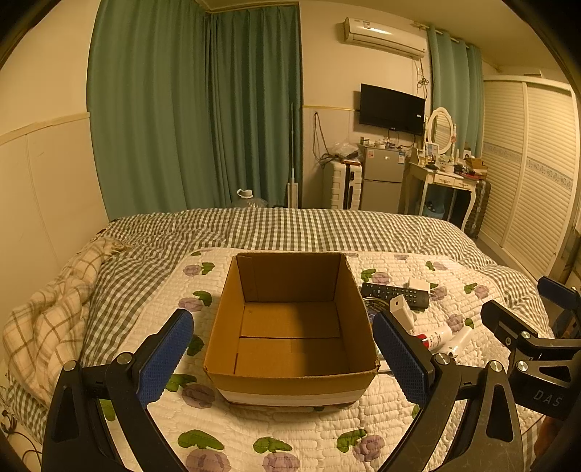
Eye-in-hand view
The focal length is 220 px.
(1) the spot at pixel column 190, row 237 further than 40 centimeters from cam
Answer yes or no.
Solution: Yes
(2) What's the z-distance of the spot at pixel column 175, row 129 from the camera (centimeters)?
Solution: 137.0 centimeters
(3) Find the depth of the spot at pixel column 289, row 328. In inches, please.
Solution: 14.6 inches
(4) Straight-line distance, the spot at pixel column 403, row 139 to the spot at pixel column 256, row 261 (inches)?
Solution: 92.9 inches
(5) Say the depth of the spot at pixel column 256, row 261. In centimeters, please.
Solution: 38.2 centimeters
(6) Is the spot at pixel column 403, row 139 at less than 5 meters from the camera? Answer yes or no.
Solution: Yes
